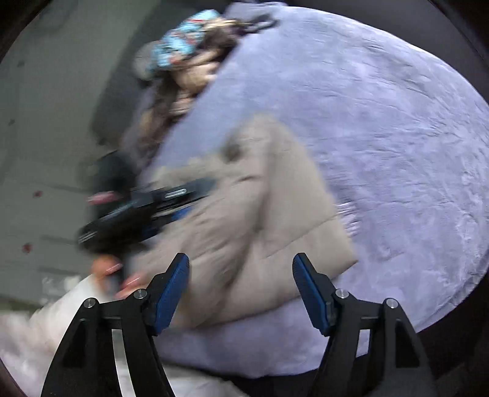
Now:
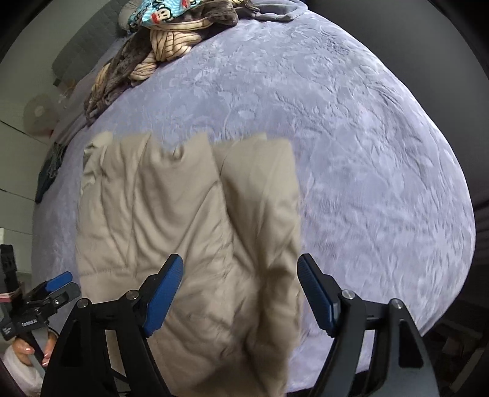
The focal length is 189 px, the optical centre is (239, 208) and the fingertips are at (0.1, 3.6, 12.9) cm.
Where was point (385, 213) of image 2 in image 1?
[406, 131]
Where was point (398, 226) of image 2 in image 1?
[421, 137]
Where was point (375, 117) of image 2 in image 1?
[368, 66]
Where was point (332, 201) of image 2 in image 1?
[360, 139]
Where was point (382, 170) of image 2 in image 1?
[390, 102]
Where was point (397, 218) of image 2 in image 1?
[417, 131]
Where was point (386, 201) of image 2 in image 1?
[402, 122]
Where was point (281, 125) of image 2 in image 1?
[305, 103]
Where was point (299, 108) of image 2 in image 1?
[312, 86]
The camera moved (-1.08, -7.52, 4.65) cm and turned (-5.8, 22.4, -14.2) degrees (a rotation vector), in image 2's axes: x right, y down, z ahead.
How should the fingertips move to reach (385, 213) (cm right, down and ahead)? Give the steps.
Match in image 1: (406, 131)
Lens distortion: too large to triangulate
Depth by eye: about 17.0 cm
Right of the camera: about 17.1 cm
Down from the camera: about 0.5 cm
From the fingertips = (right, down, depth) - fingertips = (17.1, 0.5, 17.0) - (0.1, 3.6, 12.9) = (17.0, -3.1, 4.1) cm
Is that point where the fingertips would close? no
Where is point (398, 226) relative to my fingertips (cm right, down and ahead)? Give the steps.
Match in image 1: (421, 137)
Lens distortion: too large to triangulate
Depth by eye: about 16.0 cm
Right of the camera: about 18.5 cm
Down from the camera: about 2.0 cm
From the fingertips = (right, down, depth) - fingertips = (18.5, 2.0, 16.0) - (0.1, 3.6, 12.9) = (18.4, -1.6, 3.1) cm
Is that point where the fingertips would close? no
